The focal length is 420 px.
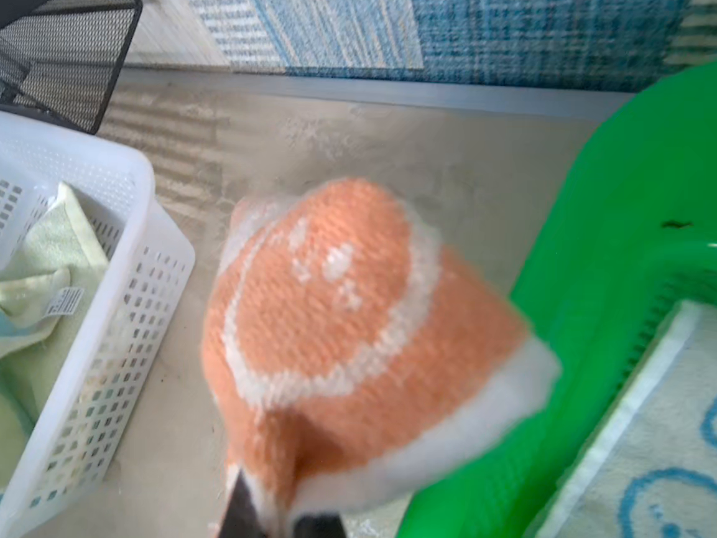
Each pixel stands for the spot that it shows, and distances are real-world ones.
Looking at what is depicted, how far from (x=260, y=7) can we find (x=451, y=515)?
335mm

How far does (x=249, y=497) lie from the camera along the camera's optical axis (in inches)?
2.97

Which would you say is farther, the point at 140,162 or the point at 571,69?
the point at 571,69

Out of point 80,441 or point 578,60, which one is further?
point 578,60

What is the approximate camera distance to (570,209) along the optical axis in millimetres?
172

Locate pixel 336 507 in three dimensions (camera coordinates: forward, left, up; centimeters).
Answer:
(8.6, 0.5, -4.3)

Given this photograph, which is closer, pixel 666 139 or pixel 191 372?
pixel 666 139

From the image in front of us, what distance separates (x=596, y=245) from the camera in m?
0.180

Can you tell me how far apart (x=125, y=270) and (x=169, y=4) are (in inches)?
10.10

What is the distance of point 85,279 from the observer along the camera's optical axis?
1.035 ft

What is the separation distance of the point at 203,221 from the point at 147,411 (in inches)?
5.91

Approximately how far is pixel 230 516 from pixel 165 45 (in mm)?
454

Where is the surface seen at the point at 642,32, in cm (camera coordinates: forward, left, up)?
(25.9, -15.5, 12.5)

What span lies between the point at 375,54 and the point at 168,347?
0.276 metres

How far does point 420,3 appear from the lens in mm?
276

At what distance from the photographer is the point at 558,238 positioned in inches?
6.73

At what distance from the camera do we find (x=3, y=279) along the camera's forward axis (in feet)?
1.085

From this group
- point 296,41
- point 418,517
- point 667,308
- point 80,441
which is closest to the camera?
point 418,517

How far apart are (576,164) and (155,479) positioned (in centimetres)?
32.0

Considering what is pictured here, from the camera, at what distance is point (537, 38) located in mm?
281

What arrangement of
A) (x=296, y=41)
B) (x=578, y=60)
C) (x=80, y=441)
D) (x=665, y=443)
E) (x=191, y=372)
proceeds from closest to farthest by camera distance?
(x=665, y=443) < (x=80, y=441) < (x=578, y=60) < (x=191, y=372) < (x=296, y=41)

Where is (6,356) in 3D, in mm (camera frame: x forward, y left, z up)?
(270, 257, -61)

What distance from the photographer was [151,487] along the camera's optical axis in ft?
0.982
